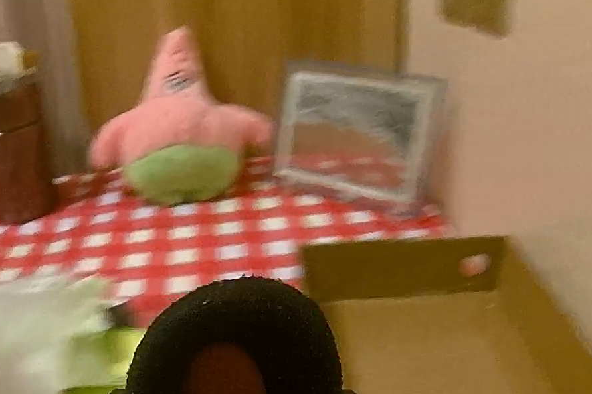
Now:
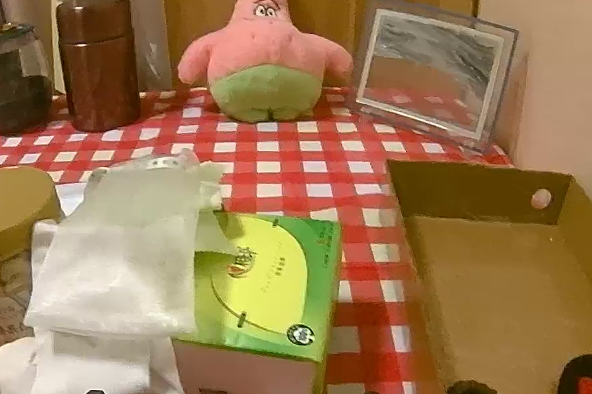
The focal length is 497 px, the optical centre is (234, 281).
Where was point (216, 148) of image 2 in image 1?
[131, 238]
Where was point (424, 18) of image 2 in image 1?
[343, 78]
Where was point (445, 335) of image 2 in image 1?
out of view
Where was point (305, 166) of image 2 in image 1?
[222, 252]
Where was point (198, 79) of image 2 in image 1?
[112, 163]
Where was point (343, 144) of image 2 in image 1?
[262, 223]
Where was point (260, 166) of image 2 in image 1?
[175, 255]
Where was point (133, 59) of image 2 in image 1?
[45, 146]
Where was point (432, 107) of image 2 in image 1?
[359, 170]
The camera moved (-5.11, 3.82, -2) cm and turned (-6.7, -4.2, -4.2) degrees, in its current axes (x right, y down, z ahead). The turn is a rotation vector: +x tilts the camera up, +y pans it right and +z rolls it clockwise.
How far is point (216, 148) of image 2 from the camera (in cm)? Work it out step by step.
In image 1: (131, 238)
Lens distortion: small
With the camera's turn undone = (131, 238) rotated by (6.7, 4.2, 4.2) degrees = (173, 173)
Shift in x = 173 - 216 = -43 px
Pixels from centre = 173 - 234 = -61 px
Depth = (focal length · move right - pixels from centre · move ahead) / shift = (497 · (-5.11) - (-61) · (-2)) / (-43) = (-2539.67 - 122) / (-43) = -2661.67 / (-43) = 61.9 cm
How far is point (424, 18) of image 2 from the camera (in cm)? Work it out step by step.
In image 1: (343, 78)
Lens distortion: too large to triangulate
Estimated depth ≈ 55.8 cm
